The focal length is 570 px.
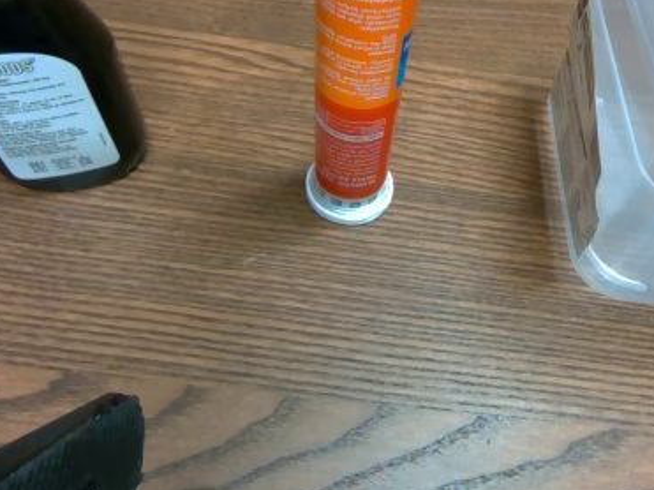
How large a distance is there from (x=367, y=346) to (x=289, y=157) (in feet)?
0.282

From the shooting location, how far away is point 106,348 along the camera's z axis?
199 millimetres

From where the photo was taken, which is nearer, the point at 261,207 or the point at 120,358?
the point at 120,358

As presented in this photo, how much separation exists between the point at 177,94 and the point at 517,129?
5.89 inches

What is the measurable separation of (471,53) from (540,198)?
0.289ft

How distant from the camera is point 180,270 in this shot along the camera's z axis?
213 mm

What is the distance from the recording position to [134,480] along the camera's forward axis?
10.3cm

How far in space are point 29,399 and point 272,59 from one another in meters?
0.165

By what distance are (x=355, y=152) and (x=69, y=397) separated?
0.382 feet

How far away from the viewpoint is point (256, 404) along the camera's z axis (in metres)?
0.189

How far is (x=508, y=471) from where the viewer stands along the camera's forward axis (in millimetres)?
178

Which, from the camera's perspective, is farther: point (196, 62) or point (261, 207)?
point (196, 62)

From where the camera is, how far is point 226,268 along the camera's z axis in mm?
213

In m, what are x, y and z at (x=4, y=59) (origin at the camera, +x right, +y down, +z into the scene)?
(-0.088, -0.052, 0.172)

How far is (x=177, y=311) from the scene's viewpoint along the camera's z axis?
0.205m

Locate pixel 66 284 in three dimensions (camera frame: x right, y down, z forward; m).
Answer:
(-0.087, 0.013, 0.210)

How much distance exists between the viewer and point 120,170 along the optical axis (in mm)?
226

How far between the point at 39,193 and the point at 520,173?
0.188 m

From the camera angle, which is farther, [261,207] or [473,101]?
[473,101]

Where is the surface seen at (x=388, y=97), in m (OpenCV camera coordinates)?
(0.018, -0.043, 0.167)

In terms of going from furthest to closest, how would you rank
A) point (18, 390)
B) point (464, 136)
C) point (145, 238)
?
point (464, 136)
point (145, 238)
point (18, 390)

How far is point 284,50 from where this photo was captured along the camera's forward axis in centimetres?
27.0

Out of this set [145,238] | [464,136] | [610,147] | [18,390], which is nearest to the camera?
[610,147]
